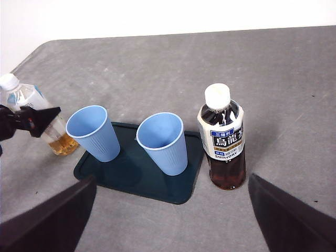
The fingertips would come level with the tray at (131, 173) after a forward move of 31.0 centimetres.
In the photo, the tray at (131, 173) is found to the left of the gripper.
